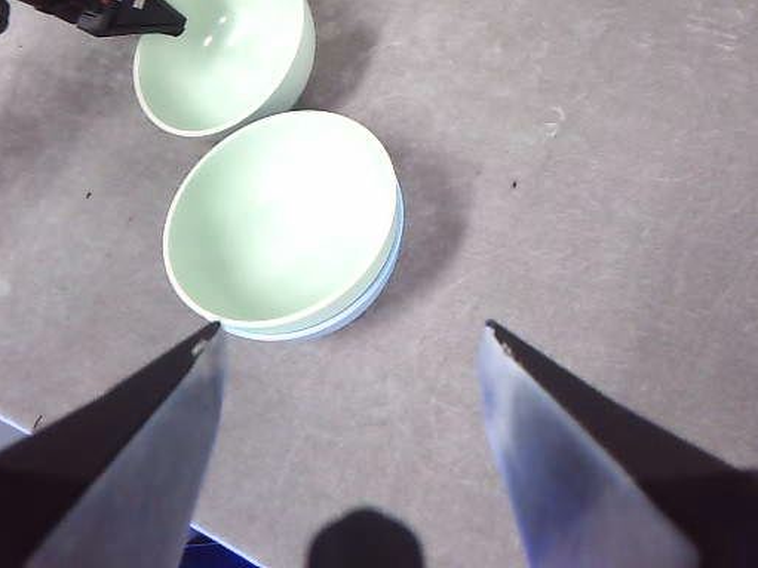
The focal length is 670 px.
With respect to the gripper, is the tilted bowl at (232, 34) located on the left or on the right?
left
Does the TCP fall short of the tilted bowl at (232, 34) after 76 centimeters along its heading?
No.
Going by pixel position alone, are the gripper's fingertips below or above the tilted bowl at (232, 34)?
Below.
